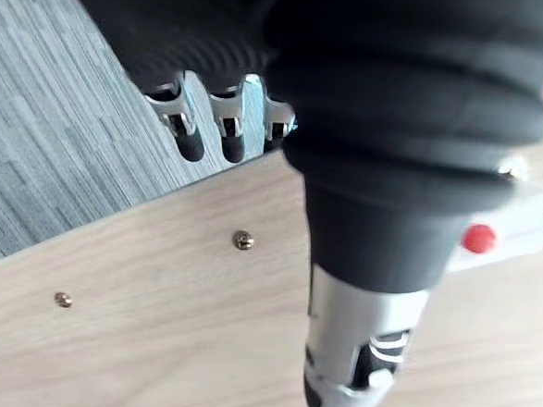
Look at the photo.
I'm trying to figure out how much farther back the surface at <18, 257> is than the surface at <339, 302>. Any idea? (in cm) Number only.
9.1
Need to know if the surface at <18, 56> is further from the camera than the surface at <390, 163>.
yes
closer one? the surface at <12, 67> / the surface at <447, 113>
surface at <447, 113>
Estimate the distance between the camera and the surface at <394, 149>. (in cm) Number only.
4.6
